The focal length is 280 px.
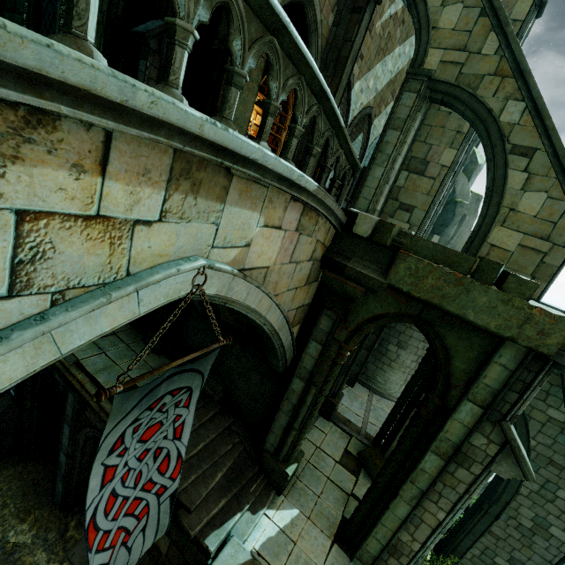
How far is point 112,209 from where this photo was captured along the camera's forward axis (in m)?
2.22

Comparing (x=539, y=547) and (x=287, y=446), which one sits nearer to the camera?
(x=287, y=446)

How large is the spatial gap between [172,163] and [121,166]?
0.45 m

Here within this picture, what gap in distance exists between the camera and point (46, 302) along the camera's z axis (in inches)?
83.6

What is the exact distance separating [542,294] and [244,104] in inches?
387

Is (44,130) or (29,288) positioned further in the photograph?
(29,288)

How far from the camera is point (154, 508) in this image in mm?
5016

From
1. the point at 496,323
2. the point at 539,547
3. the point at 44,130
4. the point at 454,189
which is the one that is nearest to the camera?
the point at 44,130

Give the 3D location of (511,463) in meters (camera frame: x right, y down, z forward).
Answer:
(4.44, 3.50, 5.47)

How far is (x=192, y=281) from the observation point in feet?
10.1

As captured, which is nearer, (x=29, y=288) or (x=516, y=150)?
(x=29, y=288)

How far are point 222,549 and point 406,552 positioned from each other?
4337 millimetres

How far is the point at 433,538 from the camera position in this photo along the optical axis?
6508 millimetres

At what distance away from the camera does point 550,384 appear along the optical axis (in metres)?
8.13

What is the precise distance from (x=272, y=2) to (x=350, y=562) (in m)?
11.2

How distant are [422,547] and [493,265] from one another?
6576mm

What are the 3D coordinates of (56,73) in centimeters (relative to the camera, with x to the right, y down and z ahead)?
(-118, -109, 147)

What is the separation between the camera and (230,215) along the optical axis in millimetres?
3393

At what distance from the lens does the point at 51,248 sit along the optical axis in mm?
1992

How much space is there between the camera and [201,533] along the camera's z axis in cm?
661

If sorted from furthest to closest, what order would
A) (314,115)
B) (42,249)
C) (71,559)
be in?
(71,559), (314,115), (42,249)

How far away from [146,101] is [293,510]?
9.93 meters

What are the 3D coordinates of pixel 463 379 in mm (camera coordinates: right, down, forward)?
(3667, 1954, 5711)
